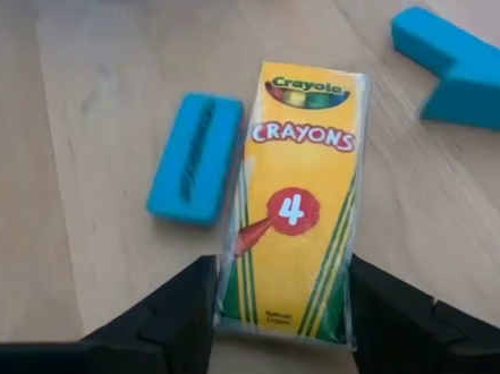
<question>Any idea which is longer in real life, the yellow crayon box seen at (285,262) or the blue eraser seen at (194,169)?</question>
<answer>yellow crayon box</answer>
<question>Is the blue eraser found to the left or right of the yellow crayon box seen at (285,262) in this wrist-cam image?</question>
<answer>left</answer>
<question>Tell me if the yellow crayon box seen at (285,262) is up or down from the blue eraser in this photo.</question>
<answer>down</answer>
